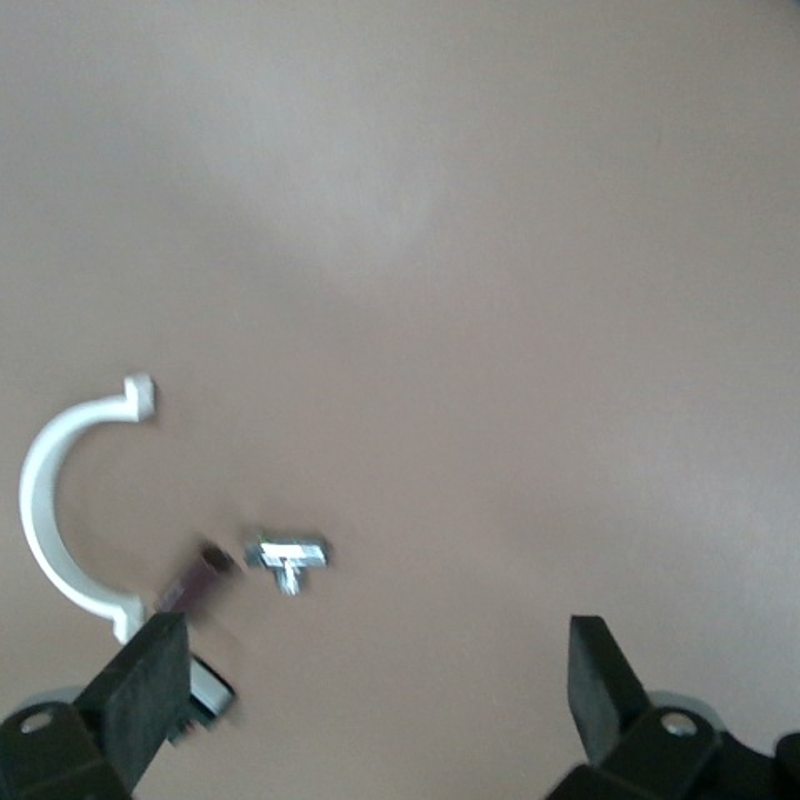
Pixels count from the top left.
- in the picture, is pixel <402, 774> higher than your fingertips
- No.
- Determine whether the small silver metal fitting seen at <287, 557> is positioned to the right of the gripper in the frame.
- No.
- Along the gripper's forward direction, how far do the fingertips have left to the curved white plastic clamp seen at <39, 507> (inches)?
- Roughly 12.9 in ahead of the tips.
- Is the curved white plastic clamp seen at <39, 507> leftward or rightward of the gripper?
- The answer is left.
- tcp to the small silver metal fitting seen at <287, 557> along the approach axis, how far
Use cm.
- 30.1 cm along the approach axis.
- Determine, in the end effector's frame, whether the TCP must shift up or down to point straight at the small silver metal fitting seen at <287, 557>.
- Move down.
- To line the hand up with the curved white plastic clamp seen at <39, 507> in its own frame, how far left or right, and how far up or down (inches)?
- Go 11.1 in to the left and 1.7 in down.
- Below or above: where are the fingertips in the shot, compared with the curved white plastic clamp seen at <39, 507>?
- The fingertips appear below the curved white plastic clamp seen at <39, 507> in the shot.
